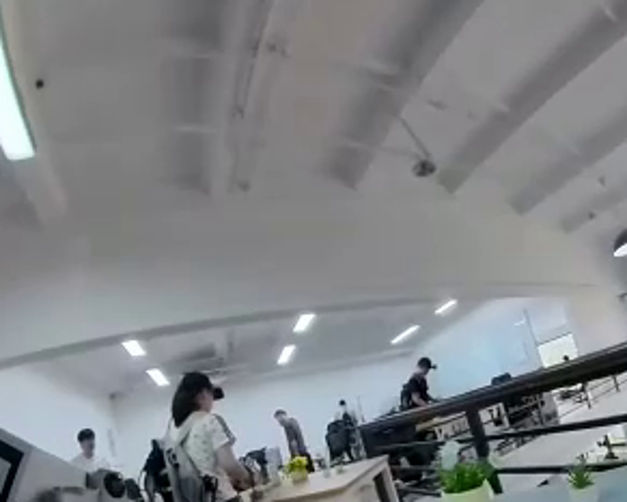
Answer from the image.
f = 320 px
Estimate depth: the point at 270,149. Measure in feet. The distance between the lens and the point at 270,149 is 11.0 ft.
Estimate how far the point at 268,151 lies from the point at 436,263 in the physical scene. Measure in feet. distance from the point at 436,263 to the point at 268,151 is roughly 6.9 ft
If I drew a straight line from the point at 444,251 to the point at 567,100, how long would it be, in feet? Measured point to point, the point at 444,251 and the point at 567,100 are 7.4 ft apart.
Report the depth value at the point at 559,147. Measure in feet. In this image, the depth of the point at 559,147 is roughly 11.7 ft.
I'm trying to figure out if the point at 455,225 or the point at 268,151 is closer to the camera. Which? In the depth comparison of the point at 455,225 and the point at 268,151, the closer one is the point at 268,151.
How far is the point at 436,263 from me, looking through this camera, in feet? The depth of the point at 436,263 is 11.9 ft.
